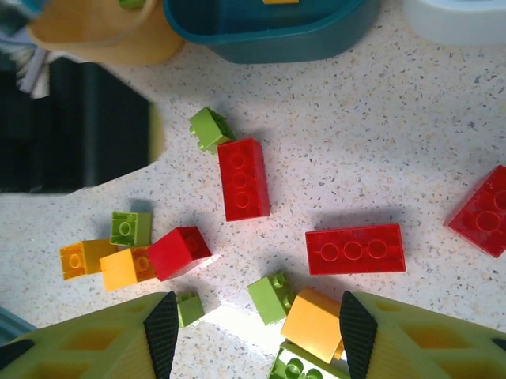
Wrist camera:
Input: Looking at the gripper, is the orange-yellow brick at (127, 268) off to its left or its right? Tell me briefly.
Output: Aligning the TCP with the orange-yellow brick at (127, 268) requires a shift to the left.
